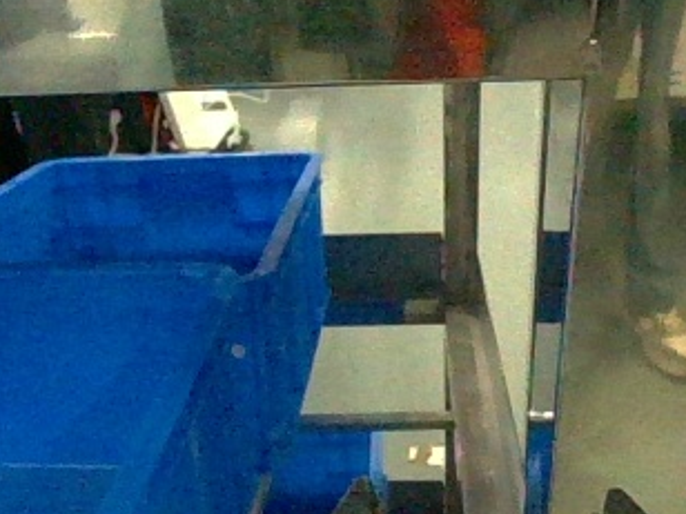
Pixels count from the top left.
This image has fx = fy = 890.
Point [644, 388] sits 19.6 centimetres from the camera.
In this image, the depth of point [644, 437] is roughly 20.5 centimetres.
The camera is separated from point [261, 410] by 65.2 centimetres.
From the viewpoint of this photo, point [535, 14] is 15.1 centimetres away.
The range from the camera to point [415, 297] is 101.4 centimetres.
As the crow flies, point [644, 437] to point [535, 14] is 10.6 centimetres.
